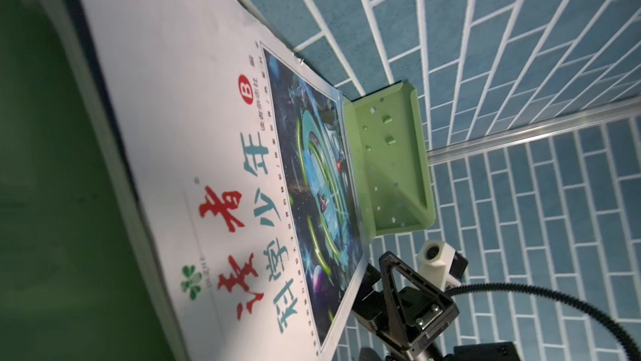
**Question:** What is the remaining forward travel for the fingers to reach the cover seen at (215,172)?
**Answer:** 3.0 cm

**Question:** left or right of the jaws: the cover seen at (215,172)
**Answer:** Left

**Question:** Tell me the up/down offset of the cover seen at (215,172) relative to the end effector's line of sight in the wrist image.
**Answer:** 6.0 cm up

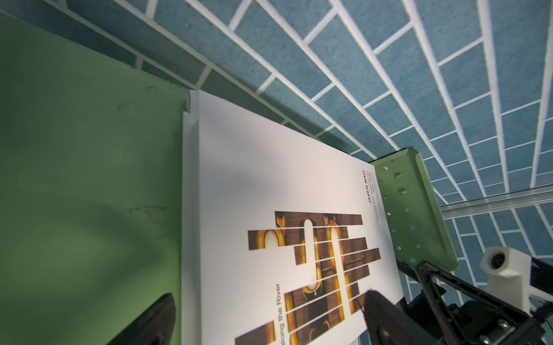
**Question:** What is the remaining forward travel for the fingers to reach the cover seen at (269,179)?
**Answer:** 7.4 cm

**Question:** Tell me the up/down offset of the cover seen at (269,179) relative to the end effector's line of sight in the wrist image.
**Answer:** 2.3 cm up

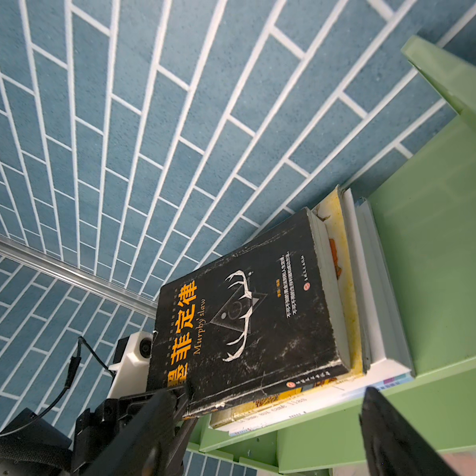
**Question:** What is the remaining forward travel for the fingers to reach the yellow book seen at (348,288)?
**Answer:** 11.6 cm

